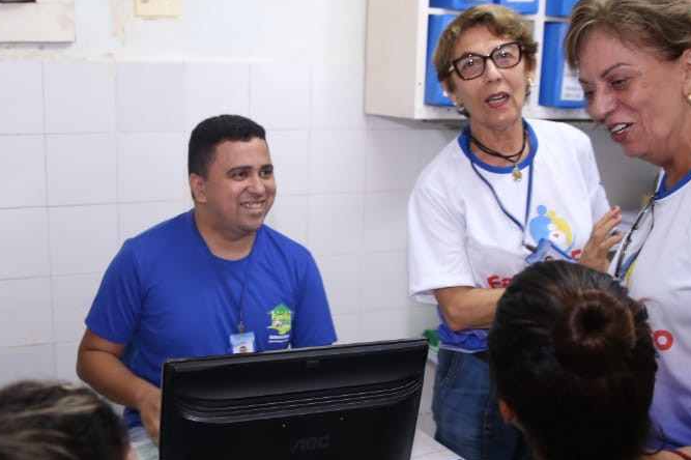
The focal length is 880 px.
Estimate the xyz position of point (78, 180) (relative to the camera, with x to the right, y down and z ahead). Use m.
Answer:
(-0.86, -0.16, 2.82)

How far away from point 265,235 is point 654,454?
54.1 inches

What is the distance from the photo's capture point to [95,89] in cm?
279

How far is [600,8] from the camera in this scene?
5.61 ft

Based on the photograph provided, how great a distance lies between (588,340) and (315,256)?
6.98ft

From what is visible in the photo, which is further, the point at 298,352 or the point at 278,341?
the point at 278,341

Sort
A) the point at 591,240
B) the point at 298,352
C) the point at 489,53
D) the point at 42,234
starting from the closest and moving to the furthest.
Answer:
the point at 298,352 < the point at 591,240 < the point at 489,53 < the point at 42,234

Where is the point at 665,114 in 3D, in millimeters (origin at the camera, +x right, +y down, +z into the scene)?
(585, -208, 1685)

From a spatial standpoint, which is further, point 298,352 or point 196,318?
point 196,318

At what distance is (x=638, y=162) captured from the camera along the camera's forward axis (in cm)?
370

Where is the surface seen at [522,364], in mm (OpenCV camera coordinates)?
(234, 179, 1178)

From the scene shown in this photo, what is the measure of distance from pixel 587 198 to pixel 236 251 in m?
0.97

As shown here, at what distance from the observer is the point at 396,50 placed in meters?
3.02

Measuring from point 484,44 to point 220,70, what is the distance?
40.5 inches

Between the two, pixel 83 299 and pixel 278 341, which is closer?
pixel 278 341

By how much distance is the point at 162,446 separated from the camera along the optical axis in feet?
4.54

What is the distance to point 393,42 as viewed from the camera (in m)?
3.03

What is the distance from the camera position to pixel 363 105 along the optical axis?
3212 millimetres

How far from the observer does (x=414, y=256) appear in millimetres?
2310

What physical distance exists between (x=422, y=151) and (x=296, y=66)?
58 centimetres

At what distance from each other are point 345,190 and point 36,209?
1088 millimetres

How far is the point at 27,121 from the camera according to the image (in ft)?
8.93

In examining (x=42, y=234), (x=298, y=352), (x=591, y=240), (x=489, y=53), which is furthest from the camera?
(x=42, y=234)
